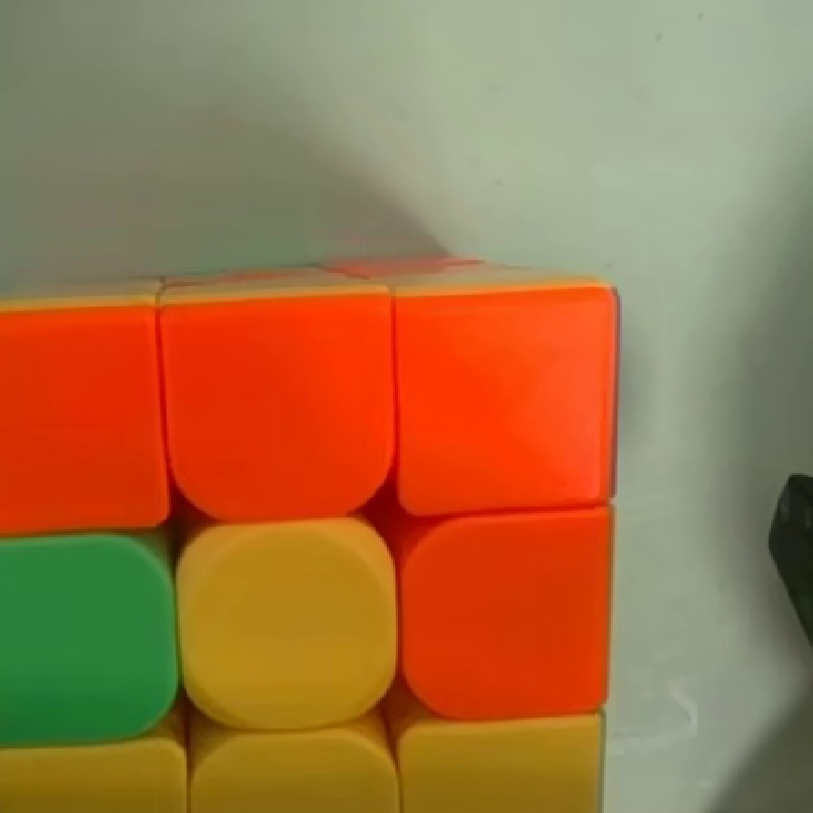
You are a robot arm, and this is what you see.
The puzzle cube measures 2 centimeters across.
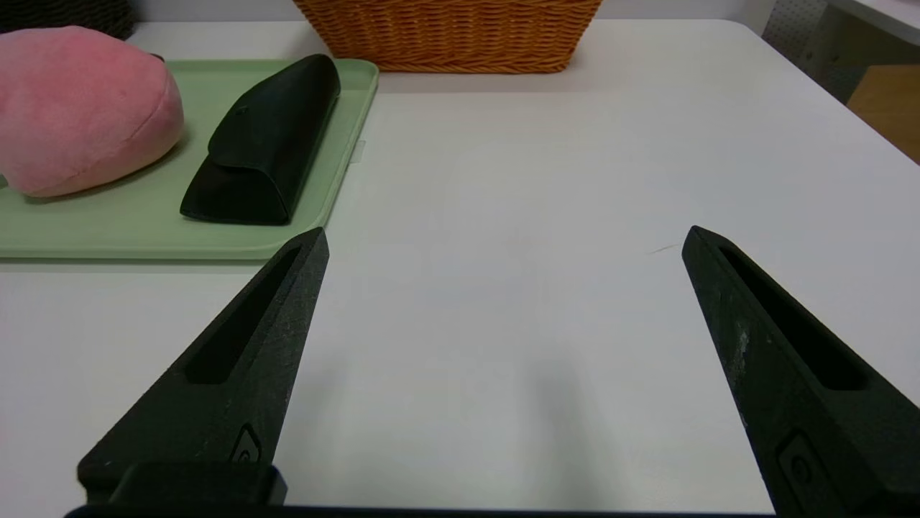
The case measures 7 centimeters across.
